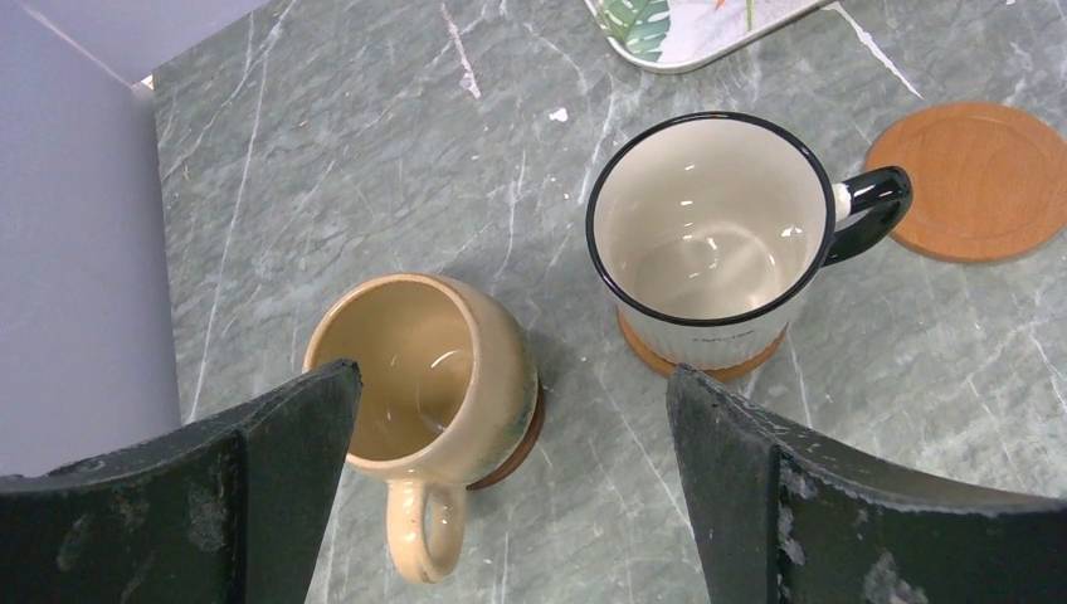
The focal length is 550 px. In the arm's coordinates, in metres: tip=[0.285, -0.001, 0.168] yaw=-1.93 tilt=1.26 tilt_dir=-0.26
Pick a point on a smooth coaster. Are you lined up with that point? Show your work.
Smooth coaster: at (969, 176)
Where the gripper would land if lowered vertically: (606, 438)
Error right in the picture ≈ 0.192 m
Error up in the picture ≈ 0.123 m
Picture right, in the arm's axes = (cos(yaw), sin(yaw)) = (cos(-1.93), sin(-1.93)) = (-0.352, -0.936)
Picture up, in the arm's axes = (-sin(yaw), cos(yaw)) = (0.936, -0.352)
Move = error right × picture right + error up × picture up = 0.192 × (-0.352, -0.936) + 0.123 × (0.936, -0.352) = (0.048, -0.223) m
New position = tip + move = (0.285, -0.001) + (0.048, -0.223) = (0.333, -0.224) m
Length of the move = √(0.048² + (-0.223)²) = 0.228 m
Lined up (within 0.02 m)? 0.228 ≥ 0.02, so no
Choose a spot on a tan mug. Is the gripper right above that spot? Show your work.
Tan mug: at (422, 371)
Where the gripper would land if lowered vertically: (606, 438)
Error right in the picture ≈ -0.098 m
Error up in the picture ≈ 0.035 m
Picture right, in the arm's axes = (cos(yaw), sin(yaw)) = (cos(-1.93), sin(-1.93)) = (-0.352, -0.936)
Picture up, in the arm's axes = (-sin(yaw), cos(yaw)) = (0.936, -0.352)
Move = error right × picture right + error up × picture up = -0.098 × (-0.352, -0.936) + 0.035 × (0.936, -0.352) = (0.067, 0.079) m
New position = tip + move = (0.285, -0.001) + (0.067, 0.079) = (0.352, 0.078) m
Length of the move = √(0.067² + 0.079²) = 0.104 m
Lined up (within 0.02 m)? 0.104 ≥ 0.02, so no
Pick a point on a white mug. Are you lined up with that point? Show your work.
White mug: at (711, 220)
Where the gripper would land if lowered vertically: (606, 438)
Error right in the picture ≈ 0.064 m
Error up in the picture ≈ 0.101 m
Picture right, in the arm's axes = (cos(yaw), sin(yaw)) = (cos(-1.93), sin(-1.93)) = (-0.352, -0.936)
Picture up, in the arm's axes = (-sin(yaw), cos(yaw)) = (0.936, -0.352)
Move = error right × picture right + error up × picture up = 0.064 × (-0.352, -0.936) + 0.101 × (0.936, -0.352) = (0.072, -0.095) m
New position = tip + move = (0.285, -0.001) + (0.072, -0.095) = (0.357, -0.096) m
Length of the move = √(0.072² + (-0.095)²) = 0.119 m
Lined up (within 0.02 m)? 0.119 ≥ 0.02, so no
